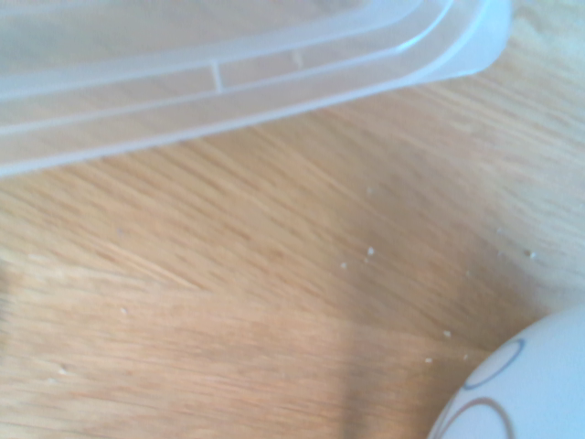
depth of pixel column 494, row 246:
0.164 m
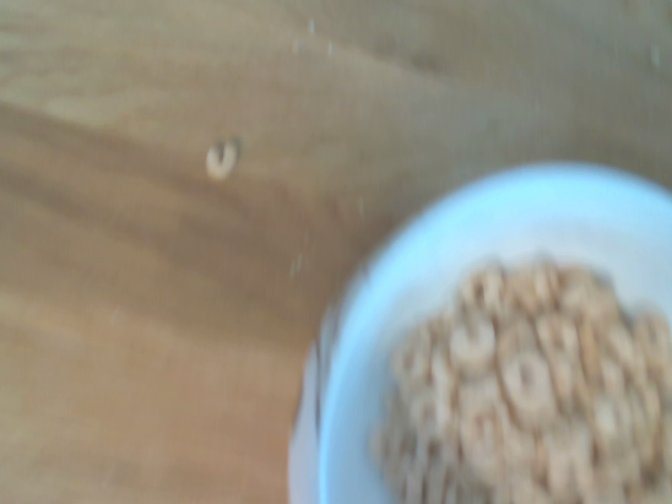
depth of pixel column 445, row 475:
0.227 m
